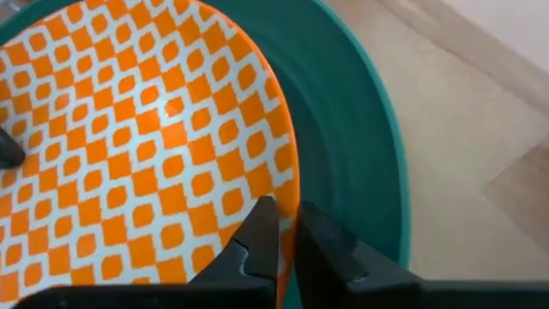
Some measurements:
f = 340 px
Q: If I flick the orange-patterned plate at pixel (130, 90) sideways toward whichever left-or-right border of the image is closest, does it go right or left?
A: Left.
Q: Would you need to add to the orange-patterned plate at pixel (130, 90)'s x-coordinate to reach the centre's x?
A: Yes.
